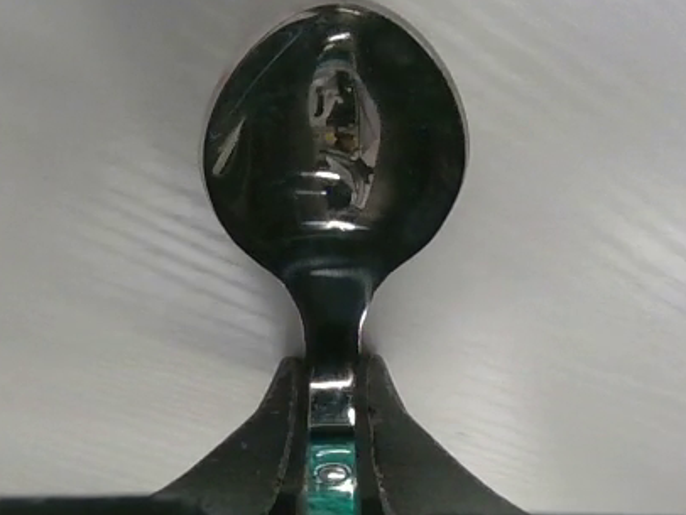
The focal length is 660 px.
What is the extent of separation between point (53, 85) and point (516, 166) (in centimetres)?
8.2

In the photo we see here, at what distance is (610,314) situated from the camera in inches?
5.67

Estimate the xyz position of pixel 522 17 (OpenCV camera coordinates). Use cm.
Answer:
(2.9, -3.8, 10.7)

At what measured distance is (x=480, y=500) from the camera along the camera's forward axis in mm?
77

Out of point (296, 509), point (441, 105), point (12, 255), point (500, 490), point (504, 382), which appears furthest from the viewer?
point (500, 490)

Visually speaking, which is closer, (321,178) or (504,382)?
(321,178)

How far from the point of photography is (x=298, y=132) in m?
0.110

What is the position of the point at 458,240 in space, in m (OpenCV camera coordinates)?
(0.023, -0.003, 0.131)

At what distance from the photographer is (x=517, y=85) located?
11.3 cm

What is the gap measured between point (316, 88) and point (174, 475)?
11.4cm

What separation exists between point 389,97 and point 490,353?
0.069 metres

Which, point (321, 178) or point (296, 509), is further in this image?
point (321, 178)

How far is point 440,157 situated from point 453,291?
35 mm

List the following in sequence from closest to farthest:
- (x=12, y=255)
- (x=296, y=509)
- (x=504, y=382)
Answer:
(x=296, y=509) < (x=12, y=255) < (x=504, y=382)

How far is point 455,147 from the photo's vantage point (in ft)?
0.373

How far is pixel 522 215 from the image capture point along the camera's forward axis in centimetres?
12.8

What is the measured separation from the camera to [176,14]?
0.105 meters

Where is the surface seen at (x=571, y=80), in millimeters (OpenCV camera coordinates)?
(39, -30, 113)

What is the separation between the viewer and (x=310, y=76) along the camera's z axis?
107 mm

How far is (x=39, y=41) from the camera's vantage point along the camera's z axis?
0.351ft

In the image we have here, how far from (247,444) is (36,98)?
0.223ft

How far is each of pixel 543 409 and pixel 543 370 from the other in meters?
0.014
